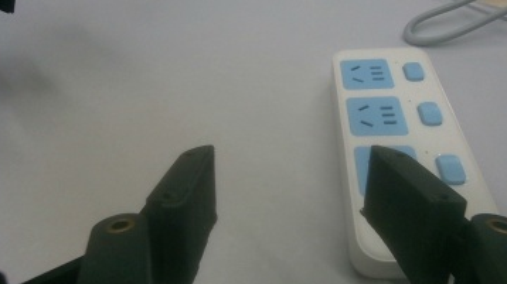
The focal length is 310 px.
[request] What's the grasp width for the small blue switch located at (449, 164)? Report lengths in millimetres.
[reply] 12 millimetres
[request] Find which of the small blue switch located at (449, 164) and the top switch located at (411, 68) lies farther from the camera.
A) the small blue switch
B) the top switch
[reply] B
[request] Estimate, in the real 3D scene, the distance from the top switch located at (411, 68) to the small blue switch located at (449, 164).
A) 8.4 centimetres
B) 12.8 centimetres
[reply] A
